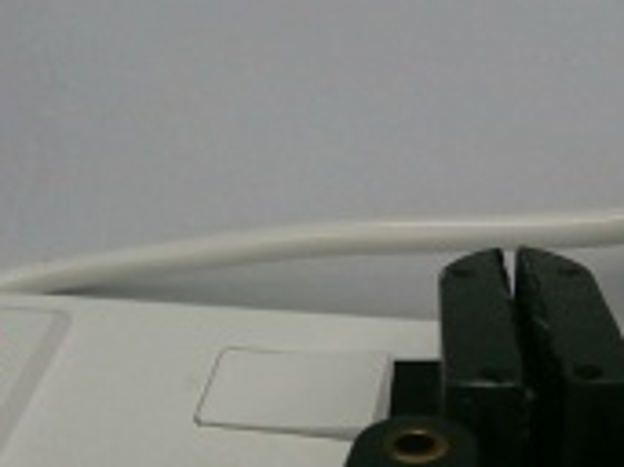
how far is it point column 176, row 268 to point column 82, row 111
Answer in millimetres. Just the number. 86
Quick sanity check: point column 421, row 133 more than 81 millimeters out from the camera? Yes
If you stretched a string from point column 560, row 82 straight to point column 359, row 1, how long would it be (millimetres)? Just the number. 73
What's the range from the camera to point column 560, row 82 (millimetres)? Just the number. 196
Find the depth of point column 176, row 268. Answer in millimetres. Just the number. 163
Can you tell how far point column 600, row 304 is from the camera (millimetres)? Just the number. 84
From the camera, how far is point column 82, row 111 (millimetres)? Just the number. 230
